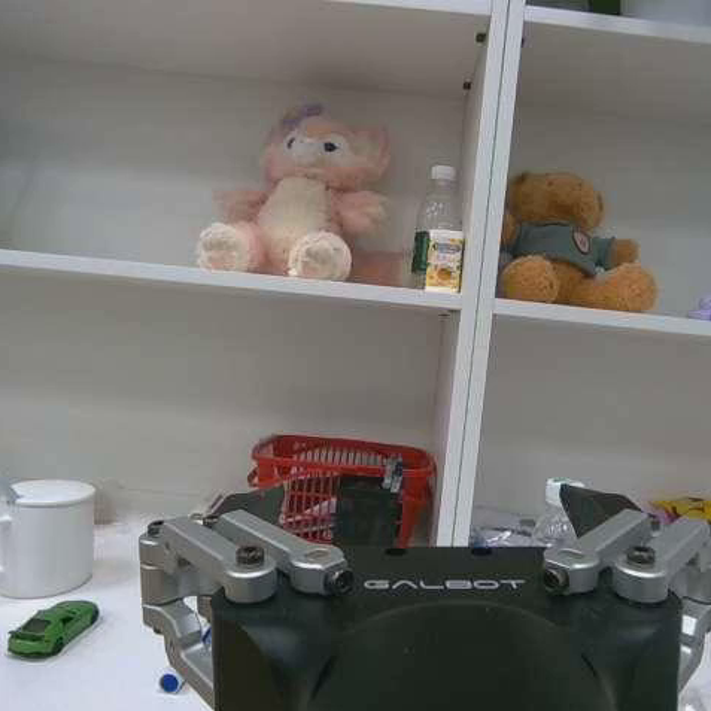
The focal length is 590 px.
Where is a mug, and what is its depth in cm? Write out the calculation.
Location: (40, 537)
Opposite edges: (26, 598), (39, 480)
Size in pixels = √((39 - 26)² + (598 - 480)²) = 119 px
Real size ≈ 11.4 cm
Distance from the camera = focal length × real size / size in pixels = 590 × 11.4 / 119 = 56.5 cm
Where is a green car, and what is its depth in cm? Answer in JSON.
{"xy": [52, 626], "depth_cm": 47.9}
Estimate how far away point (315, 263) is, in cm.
70.0
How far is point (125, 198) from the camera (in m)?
0.910
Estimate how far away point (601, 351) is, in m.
0.930
